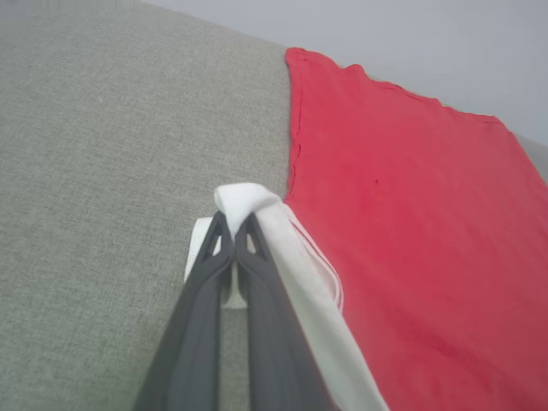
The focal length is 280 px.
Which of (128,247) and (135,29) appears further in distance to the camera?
(135,29)

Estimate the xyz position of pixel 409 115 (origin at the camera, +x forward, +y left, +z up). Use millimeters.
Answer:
(359, -167, 112)

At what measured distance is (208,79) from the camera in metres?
0.280

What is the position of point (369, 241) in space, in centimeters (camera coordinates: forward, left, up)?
(22.0, -7.1, -2.7)

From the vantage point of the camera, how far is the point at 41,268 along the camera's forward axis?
146mm

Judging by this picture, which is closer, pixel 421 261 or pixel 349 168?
pixel 421 261

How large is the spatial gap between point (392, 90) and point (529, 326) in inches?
12.24

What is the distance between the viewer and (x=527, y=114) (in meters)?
0.641

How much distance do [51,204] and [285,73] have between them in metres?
0.278

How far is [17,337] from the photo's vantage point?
12.9cm

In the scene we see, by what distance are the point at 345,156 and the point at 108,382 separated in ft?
0.799

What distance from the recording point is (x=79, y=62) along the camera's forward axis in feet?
0.793

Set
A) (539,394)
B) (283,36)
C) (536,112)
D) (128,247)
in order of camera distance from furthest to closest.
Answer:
1. (536,112)
2. (283,36)
3. (539,394)
4. (128,247)

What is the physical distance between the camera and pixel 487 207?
0.962 ft

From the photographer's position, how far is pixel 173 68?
0.897ft

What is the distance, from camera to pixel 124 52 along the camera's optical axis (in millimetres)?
269

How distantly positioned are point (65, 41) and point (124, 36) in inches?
2.36

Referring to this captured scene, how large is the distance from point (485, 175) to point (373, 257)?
213 millimetres

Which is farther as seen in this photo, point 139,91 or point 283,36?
point 283,36

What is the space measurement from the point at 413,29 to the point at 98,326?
0.654 meters

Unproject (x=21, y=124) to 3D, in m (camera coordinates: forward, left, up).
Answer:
(0.187, 0.188, 0.061)

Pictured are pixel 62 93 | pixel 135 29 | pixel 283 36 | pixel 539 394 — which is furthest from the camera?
pixel 283 36

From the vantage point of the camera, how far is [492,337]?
0.680 feet
